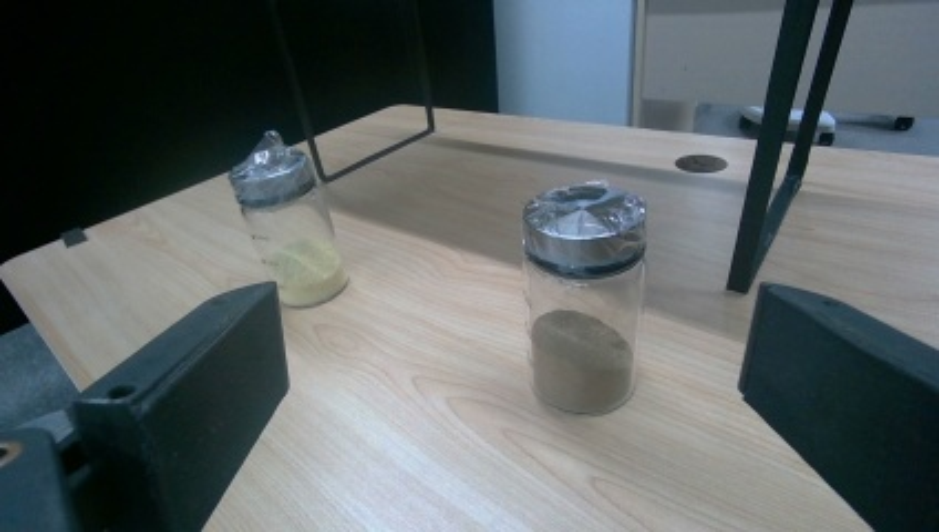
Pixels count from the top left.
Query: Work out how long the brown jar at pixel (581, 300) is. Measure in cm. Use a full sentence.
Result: The longest measurement of the brown jar at pixel (581, 300) is around 12.5 cm.
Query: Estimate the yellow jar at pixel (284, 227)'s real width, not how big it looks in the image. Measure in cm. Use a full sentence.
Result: A gripper closing on the yellow jar at pixel (284, 227) needs an opening of about 5.8 cm.
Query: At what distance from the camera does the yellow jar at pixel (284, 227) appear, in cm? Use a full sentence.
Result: The depth of the yellow jar at pixel (284, 227) is 35.4 cm.
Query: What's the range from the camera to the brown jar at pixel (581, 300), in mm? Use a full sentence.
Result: Along the camera's viewing axis, the brown jar at pixel (581, 300) is 226 mm out.
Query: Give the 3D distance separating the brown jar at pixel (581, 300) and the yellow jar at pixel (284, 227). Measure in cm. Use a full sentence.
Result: The real-world distance between the brown jar at pixel (581, 300) and the yellow jar at pixel (284, 227) is approximately 23.2 cm.
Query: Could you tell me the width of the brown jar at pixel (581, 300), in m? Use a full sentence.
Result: A grasp on the brown jar at pixel (581, 300) requires a jaw opening of about 0.056 m.
